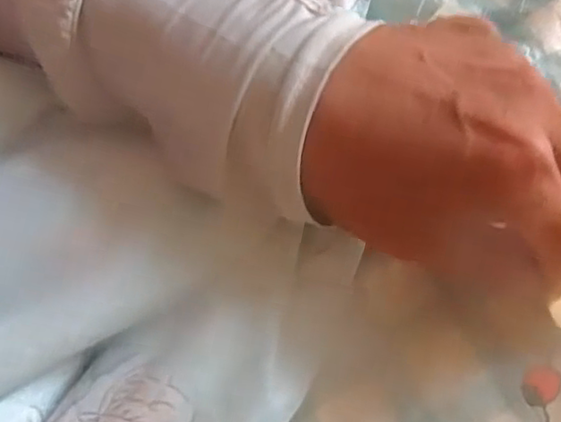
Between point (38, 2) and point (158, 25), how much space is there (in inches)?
1.64

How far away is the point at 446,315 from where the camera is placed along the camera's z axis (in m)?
0.23

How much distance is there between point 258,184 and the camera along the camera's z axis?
20.2 centimetres

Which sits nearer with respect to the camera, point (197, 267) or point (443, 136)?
point (443, 136)

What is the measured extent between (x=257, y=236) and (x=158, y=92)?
0.06 meters

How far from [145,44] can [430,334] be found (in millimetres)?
146

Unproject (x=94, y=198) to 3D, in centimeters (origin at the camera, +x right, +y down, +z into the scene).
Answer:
(-6.4, -0.3, 22.3)

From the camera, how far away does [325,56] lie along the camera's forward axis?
185mm

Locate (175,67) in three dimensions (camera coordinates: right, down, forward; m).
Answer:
(-0.032, -0.045, 0.206)

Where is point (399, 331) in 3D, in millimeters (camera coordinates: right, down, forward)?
(48, 48, 234)

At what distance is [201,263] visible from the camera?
0.681 ft

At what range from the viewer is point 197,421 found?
19.4 centimetres

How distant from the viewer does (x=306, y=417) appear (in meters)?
0.23

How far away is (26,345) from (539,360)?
18.1 cm

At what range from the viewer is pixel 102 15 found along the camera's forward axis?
209 mm

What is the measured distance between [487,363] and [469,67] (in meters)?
0.11

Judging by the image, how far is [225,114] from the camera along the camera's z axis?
0.20 m

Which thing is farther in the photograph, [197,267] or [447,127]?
[197,267]

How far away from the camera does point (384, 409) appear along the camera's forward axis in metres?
0.23

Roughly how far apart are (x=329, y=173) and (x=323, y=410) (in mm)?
98
